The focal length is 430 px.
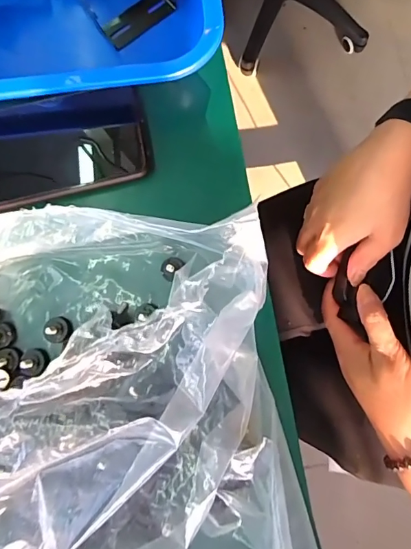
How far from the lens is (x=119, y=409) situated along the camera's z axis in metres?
0.214

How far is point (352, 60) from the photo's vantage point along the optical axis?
1094 mm

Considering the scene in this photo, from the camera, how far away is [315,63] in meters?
1.094

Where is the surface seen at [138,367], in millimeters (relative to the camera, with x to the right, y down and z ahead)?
(-30, 41, 221)

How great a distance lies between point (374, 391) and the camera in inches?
13.43

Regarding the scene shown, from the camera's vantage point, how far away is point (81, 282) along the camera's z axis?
0.316 metres

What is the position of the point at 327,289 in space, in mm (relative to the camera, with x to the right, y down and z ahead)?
(116, 11, 407)

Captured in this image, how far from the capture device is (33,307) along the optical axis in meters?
0.316

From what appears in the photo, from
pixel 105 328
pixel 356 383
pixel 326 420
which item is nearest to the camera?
pixel 105 328

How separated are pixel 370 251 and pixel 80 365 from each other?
244mm

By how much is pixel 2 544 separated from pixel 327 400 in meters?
0.296

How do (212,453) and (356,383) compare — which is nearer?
(212,453)

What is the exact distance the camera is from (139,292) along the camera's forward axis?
31.1 centimetres

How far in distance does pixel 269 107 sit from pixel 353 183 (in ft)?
2.780

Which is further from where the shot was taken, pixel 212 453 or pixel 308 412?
pixel 308 412

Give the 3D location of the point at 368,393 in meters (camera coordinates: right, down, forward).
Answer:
(0.128, 0.089, 0.347)

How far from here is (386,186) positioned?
0.313m

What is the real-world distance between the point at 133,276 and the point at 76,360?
10.9cm

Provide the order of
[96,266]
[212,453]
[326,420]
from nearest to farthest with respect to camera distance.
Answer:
[212,453], [96,266], [326,420]

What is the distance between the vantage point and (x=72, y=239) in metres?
0.310

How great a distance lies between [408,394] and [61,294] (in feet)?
0.871

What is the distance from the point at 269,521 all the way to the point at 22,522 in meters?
0.144

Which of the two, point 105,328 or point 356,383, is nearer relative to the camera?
point 105,328
